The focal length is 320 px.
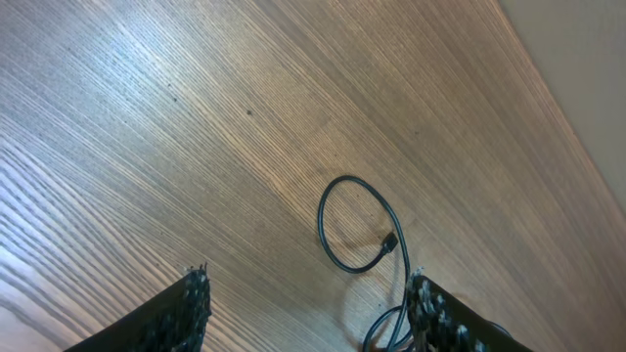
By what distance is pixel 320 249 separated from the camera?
0.357 meters

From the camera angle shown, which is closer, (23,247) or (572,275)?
(23,247)

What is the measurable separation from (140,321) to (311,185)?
0.289 metres

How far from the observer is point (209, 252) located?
319 millimetres

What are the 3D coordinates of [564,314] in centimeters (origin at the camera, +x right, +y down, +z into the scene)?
(40.1, 21.9, 50.0)

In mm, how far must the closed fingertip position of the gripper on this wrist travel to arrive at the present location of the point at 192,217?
246

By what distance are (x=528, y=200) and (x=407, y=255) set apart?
21.6cm

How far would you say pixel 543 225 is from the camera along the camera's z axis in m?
0.471

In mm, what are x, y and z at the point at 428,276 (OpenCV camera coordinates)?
(149, 128, 409)

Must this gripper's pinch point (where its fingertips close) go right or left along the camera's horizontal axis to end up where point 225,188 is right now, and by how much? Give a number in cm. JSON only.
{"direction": "left", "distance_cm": 8.8}

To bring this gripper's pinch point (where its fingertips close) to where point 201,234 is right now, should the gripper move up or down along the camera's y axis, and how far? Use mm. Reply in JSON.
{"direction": "down", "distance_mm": 23}

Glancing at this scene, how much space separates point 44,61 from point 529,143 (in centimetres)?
57.0

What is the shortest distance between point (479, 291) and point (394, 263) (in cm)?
15.0

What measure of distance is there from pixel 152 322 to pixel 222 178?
0.263 metres

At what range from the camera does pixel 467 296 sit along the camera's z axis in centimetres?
43.2

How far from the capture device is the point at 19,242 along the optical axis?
10.54 inches

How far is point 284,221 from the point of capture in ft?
1.120

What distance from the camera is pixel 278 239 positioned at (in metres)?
0.341

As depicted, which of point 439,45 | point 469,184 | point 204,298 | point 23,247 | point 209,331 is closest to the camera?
point 204,298

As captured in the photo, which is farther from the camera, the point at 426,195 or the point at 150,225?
the point at 426,195

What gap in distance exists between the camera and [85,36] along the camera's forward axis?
0.273 metres

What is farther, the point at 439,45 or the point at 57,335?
the point at 439,45

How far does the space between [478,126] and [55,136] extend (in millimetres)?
467

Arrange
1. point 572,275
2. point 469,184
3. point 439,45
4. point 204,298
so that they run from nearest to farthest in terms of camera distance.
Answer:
1. point 204,298
2. point 439,45
3. point 469,184
4. point 572,275

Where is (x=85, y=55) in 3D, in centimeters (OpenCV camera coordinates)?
(-19.9, -10.6, 27.4)

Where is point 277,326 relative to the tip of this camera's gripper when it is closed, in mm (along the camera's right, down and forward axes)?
(-39, 130, 252)

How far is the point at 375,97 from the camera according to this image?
367mm
